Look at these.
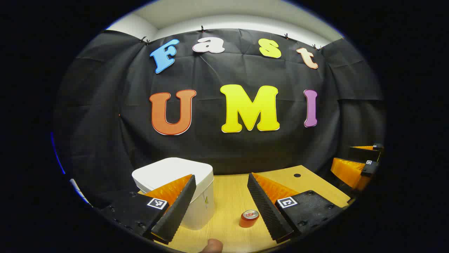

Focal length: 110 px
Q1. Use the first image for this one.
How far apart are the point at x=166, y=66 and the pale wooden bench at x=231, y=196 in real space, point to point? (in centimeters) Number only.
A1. 96.2

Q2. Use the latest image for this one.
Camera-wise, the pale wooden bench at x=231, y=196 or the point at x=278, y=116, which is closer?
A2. pale wooden bench at x=231, y=196

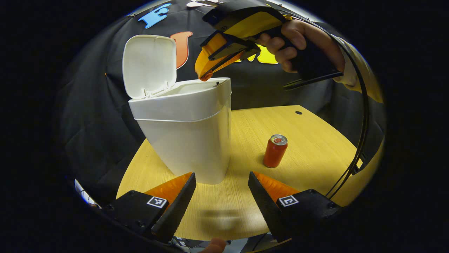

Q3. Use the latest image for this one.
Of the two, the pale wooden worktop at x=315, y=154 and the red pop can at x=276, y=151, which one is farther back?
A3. pale wooden worktop

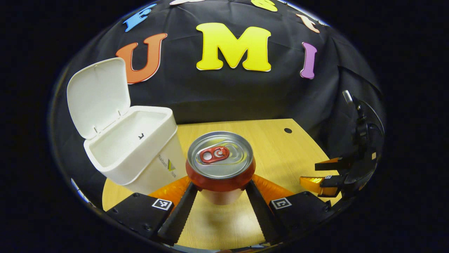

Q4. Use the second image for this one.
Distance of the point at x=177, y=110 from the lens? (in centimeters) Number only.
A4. 14.6

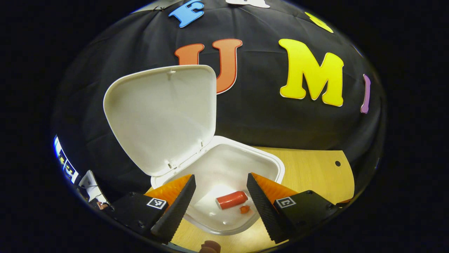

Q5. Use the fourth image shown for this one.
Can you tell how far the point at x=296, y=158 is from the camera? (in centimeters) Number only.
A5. 47.9

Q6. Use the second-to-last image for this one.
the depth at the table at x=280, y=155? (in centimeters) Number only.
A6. 44.5

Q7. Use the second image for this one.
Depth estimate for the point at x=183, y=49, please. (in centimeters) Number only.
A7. 39.7

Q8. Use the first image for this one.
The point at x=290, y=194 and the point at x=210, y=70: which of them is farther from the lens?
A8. point at x=210, y=70

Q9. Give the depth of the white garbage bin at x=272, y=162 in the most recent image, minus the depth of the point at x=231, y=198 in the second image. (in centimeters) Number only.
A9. -5.9

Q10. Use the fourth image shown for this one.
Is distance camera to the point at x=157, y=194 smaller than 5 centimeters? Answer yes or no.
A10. No.

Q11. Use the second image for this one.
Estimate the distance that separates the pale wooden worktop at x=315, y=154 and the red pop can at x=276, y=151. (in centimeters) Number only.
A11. 26.2

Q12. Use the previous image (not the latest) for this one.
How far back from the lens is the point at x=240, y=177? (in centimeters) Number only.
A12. 9.2

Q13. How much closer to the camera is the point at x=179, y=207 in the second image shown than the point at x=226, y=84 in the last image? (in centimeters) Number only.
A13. 33.1

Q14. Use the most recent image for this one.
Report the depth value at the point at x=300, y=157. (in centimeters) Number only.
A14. 48.4

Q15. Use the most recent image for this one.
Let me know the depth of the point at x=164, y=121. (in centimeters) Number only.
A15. 15.2

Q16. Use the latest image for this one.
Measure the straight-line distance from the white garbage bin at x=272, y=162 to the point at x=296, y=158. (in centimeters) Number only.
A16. 42.2

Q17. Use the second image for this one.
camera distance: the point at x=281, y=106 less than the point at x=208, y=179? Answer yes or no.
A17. No.

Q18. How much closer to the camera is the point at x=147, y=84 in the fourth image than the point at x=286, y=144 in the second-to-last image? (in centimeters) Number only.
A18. 39.7

